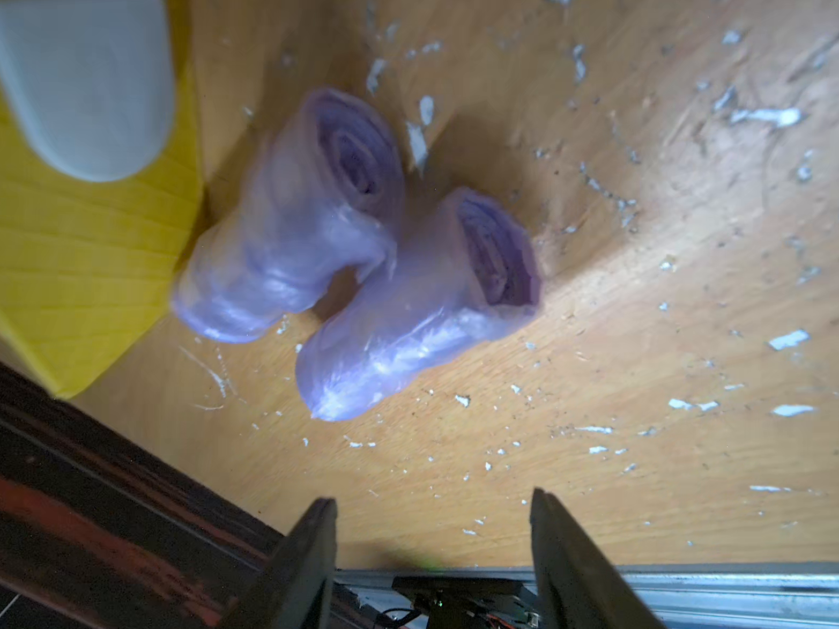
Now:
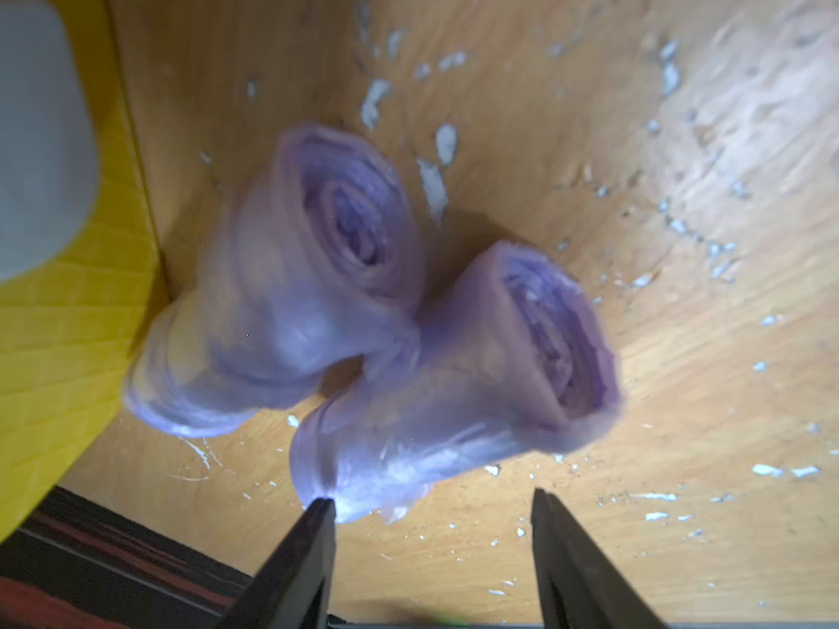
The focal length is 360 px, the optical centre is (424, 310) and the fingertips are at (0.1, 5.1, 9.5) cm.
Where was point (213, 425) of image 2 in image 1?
[239, 325]
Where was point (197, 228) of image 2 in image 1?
[236, 166]
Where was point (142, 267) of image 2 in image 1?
[191, 198]
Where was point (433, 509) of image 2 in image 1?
[415, 441]
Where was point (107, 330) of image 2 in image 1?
[162, 245]
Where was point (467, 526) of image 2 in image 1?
[443, 459]
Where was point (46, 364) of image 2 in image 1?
[121, 260]
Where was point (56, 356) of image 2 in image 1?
[127, 256]
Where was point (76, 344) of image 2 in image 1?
[141, 250]
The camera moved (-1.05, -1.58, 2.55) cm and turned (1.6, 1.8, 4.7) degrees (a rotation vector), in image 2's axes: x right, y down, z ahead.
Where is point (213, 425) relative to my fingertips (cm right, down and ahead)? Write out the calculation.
Same point in image 1: (239, 325)
Lens distortion: small, but non-square pixels can throw off triangulation
Depth by eye ≈ 9.9 cm
Right of the camera ≈ -5.9 cm
Down from the camera ≈ 3.0 cm
From the fingertips = (right, down, depth) − fingertips = (-5.9, 3.0, 9.9) − (0.1, 5.1, 9.5) = (-6.0, -2.1, 0.4) cm
If I closed now, would that point be between the fingertips? no
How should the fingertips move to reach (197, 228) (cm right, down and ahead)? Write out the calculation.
Same point in image 1: (236, 166)
Lens distortion: small, but non-square pixels can throw off triangulation
Depth by eye ≈ 10.1 cm
Right of the camera = (x − centre x) × depth / focal length = (197 − 424) × 10.1 / 360 = -6.4 cm
Down from the camera = (y − centre y) × depth / focal length = (228 − 310) × 10.1 / 360 = -2.3 cm
From the fingertips = (right, down, depth) − fingertips = (-6.4, -2.3, 10.1) − (0.1, 5.1, 9.5) = (-6.5, -7.4, 0.6) cm
If I closed now, would that point be between the fingertips? no
